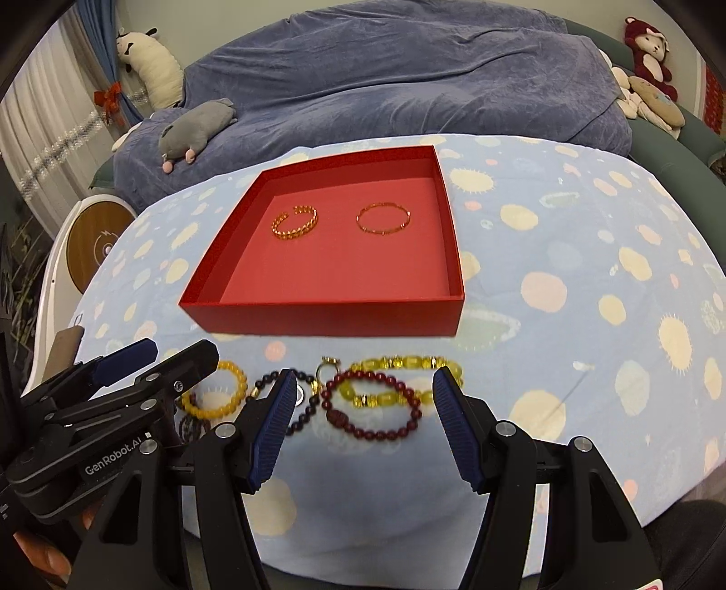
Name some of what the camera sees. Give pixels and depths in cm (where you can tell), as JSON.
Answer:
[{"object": "orange bead bracelet", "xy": [235, 397]}, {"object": "red open box", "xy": [317, 316], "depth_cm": 20.4}, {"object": "light blue spotted cloth", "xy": [590, 281], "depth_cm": 21.0}, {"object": "thin gold bangle", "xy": [383, 217]}, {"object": "yellow bead bracelet", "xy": [404, 362]}, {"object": "black bead bracelet", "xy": [308, 410]}]

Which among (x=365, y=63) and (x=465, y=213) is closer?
(x=465, y=213)

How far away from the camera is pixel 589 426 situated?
0.464 feet

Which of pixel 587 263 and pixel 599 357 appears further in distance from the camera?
pixel 587 263

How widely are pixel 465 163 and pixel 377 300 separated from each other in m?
0.31

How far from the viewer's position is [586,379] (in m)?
0.16

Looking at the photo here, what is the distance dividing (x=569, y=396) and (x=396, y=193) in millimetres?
294

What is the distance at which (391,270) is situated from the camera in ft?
0.86

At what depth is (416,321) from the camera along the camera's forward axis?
0.643 ft

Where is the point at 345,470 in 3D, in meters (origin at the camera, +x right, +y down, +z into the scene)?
(-0.013, 0.112, 0.167)

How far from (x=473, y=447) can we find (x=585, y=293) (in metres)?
0.23

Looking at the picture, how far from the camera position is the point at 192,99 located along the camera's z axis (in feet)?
3.52

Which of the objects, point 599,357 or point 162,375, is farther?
point 599,357

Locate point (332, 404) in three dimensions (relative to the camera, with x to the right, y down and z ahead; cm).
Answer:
(-2.4, 7.3, 19.8)

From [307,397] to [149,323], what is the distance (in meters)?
0.26

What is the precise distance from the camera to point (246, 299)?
274mm

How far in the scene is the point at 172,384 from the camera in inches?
3.95

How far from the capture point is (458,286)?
0.628 feet
